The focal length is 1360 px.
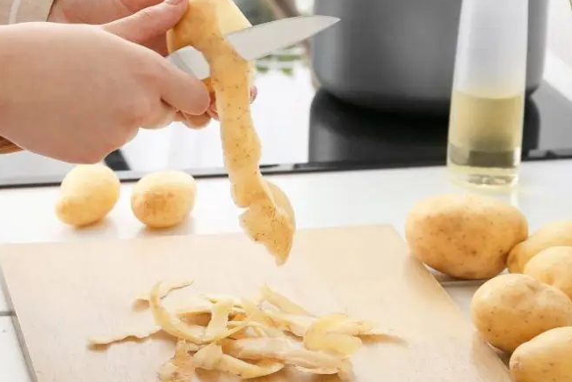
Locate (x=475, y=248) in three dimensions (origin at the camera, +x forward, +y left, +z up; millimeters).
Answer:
(993, -137, -42)

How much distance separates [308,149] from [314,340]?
421mm

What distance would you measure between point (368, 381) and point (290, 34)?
22 cm

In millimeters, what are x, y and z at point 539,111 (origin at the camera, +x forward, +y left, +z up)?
(1371, -253, 80)

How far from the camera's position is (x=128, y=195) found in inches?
45.3

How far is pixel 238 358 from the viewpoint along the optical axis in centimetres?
86

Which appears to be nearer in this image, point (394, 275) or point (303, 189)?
point (394, 275)

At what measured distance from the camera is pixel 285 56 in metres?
1.53

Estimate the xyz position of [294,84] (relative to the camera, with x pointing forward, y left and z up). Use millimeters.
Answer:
(1436, -9, 113)

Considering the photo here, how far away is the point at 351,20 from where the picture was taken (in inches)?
50.4

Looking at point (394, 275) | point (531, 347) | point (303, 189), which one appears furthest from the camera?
point (303, 189)

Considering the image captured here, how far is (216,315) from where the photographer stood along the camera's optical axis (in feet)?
2.92

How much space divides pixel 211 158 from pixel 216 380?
1.42 feet

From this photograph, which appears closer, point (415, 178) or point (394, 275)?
point (394, 275)

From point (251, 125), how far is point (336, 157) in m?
0.39

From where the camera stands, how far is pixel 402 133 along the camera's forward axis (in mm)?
1311

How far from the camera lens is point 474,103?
1162mm

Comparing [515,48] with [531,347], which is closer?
[531,347]

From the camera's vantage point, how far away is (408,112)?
1.31 meters

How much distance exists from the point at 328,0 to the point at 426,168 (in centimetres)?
20

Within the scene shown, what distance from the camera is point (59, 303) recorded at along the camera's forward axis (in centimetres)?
94

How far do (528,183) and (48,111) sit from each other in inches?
22.1

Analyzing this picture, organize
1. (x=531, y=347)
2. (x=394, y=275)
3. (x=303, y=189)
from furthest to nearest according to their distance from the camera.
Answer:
1. (x=303, y=189)
2. (x=394, y=275)
3. (x=531, y=347)
